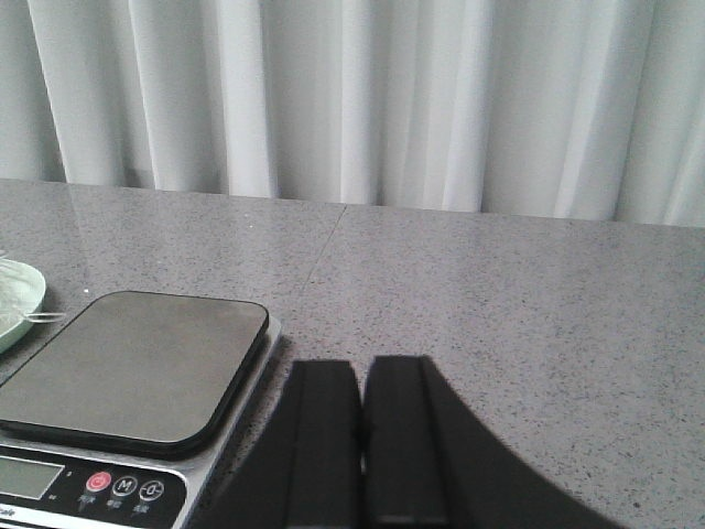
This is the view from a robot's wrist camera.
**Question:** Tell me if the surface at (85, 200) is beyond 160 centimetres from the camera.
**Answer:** no

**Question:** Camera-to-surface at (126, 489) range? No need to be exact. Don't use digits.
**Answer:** twenty-seven centimetres

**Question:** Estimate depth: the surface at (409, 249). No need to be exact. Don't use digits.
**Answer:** fifty-eight centimetres

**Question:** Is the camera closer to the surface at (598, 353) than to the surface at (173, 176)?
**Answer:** yes

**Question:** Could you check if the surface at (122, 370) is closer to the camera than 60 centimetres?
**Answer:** yes

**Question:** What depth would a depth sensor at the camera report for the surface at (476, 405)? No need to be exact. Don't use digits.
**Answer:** thirty-seven centimetres

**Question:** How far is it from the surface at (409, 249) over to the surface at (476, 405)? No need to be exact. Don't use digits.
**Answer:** twenty-four centimetres

